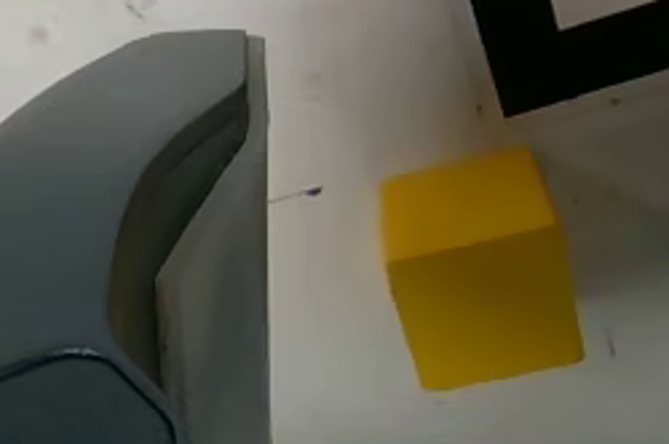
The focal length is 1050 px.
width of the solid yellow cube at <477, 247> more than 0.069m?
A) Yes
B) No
B
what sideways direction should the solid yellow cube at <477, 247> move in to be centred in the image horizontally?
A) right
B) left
B
